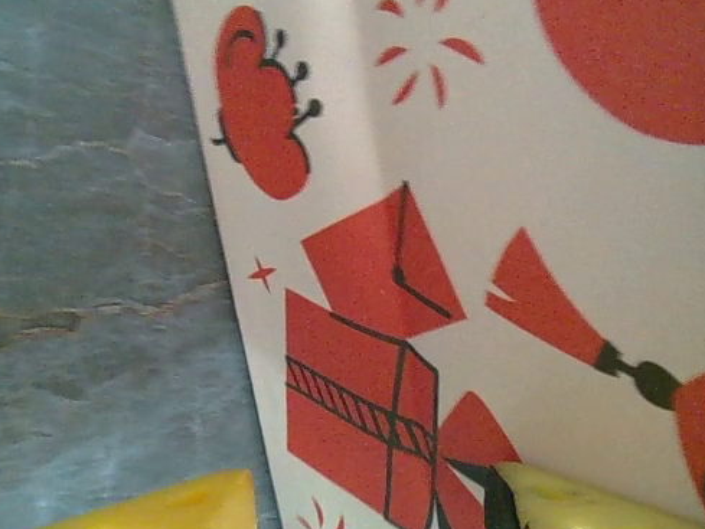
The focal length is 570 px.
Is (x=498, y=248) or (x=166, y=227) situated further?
(x=166, y=227)

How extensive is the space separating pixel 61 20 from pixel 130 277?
0.053 metres

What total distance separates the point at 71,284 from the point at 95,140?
0.030 m

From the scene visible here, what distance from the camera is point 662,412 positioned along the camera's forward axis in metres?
0.070

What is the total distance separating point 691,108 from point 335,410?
8.9cm

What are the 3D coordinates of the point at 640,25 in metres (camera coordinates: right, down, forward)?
(0.033, -0.027, 0.064)

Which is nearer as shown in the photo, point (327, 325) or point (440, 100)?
point (440, 100)

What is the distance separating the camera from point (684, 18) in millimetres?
61

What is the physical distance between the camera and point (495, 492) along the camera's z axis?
0.084 metres

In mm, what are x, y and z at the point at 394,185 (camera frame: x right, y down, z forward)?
(7, -13, 96)

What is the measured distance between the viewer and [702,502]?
68 millimetres

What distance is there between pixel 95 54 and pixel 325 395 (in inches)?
3.41

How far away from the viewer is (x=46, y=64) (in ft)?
0.369

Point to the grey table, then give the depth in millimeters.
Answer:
(52, 225), 114 millimeters

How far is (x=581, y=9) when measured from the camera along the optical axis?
0.068 metres

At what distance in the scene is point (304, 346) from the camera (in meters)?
0.125

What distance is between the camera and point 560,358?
0.080 m

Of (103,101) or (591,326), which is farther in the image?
(103,101)
